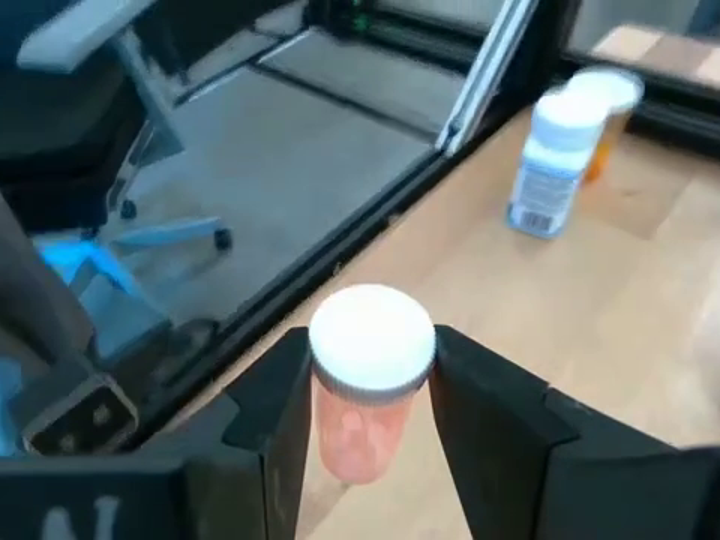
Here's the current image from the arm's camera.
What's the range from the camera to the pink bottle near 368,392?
The depth is 3.7 inches.
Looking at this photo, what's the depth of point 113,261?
Maybe 51.0 inches.
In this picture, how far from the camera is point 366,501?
Maybe 9.1 inches.
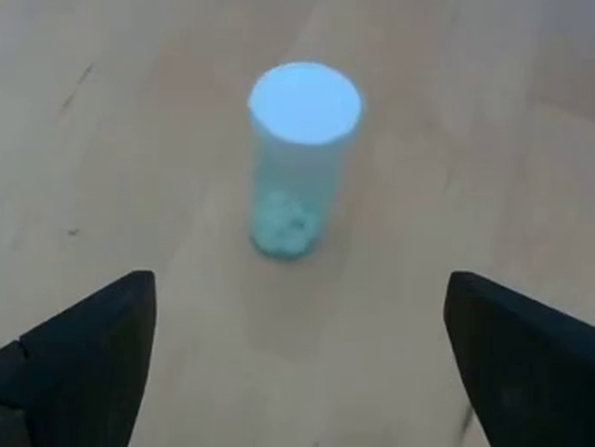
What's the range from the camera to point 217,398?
The depth is 6.2 inches.
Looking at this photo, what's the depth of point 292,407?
Maybe 6.3 inches.
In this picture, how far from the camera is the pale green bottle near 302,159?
Maybe 5.4 inches.
